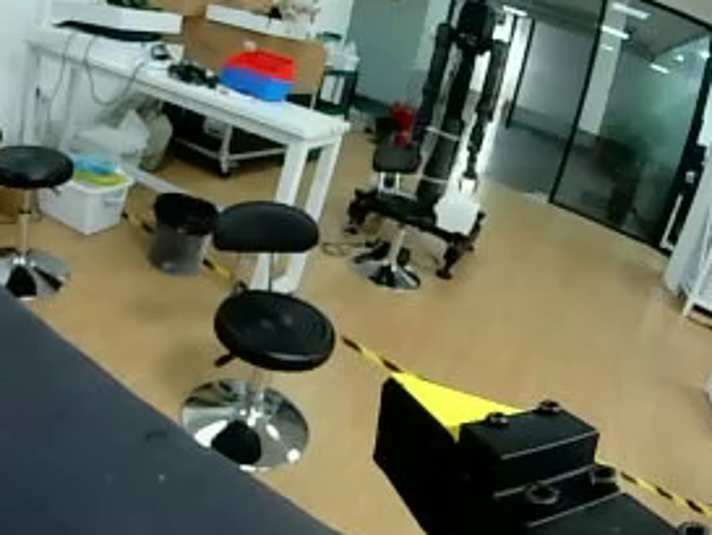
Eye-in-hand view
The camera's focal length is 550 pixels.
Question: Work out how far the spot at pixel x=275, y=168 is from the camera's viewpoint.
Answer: 3.879 m.

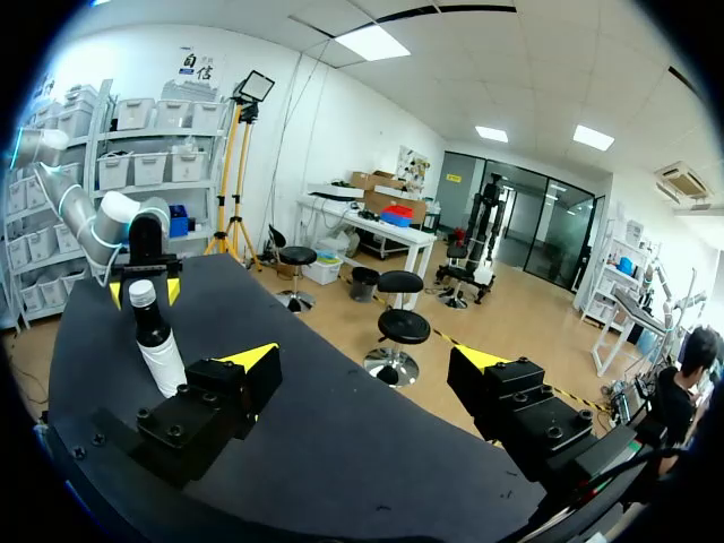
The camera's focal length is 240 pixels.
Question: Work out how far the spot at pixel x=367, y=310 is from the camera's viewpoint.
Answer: 2.157 m.

